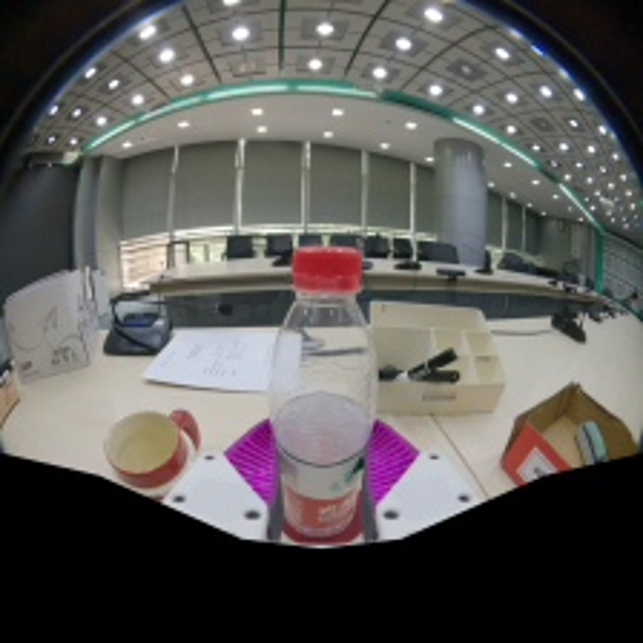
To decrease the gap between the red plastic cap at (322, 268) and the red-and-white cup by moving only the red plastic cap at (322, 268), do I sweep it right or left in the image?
left
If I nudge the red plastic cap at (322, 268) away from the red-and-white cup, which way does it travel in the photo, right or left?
right
